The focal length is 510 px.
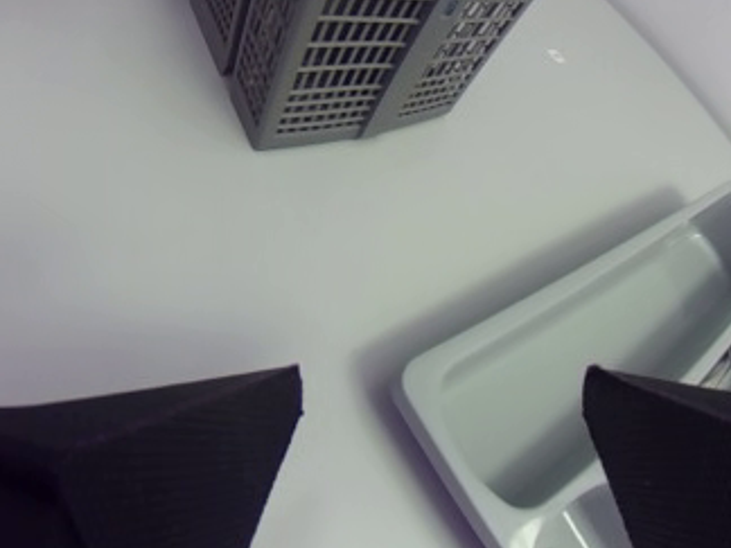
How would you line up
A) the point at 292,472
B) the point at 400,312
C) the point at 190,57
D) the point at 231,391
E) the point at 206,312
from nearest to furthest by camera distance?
the point at 231,391 < the point at 292,472 < the point at 206,312 < the point at 400,312 < the point at 190,57

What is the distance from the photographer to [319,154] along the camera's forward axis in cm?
28.6

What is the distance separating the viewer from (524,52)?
16.73 inches

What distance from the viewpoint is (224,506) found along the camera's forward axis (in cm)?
7.6

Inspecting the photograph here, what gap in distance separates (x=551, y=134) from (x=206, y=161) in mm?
265

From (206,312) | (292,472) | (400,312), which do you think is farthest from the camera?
(400,312)

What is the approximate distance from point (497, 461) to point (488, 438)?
1.2 cm

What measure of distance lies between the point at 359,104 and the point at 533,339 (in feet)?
0.534

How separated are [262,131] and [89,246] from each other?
10.7 cm

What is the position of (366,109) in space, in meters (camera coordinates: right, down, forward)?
(-0.001, -0.092, 0.278)

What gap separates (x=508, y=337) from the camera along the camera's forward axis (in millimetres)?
233

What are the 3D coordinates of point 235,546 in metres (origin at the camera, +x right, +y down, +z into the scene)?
(-0.025, 0.048, 0.080)

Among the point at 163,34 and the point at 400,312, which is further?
the point at 163,34

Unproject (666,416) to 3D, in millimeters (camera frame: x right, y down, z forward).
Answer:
(46, 23, 68)

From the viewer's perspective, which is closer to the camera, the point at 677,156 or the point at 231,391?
the point at 231,391

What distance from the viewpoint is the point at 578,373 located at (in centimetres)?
27.4

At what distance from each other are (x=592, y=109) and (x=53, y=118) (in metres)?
0.430

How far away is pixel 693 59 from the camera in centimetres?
54.8

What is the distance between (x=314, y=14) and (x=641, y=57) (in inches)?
20.79

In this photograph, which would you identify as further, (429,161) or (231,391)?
(429,161)

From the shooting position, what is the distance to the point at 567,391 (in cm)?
26.5

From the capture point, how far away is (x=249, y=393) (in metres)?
0.085

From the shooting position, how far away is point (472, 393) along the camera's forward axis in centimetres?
24.6
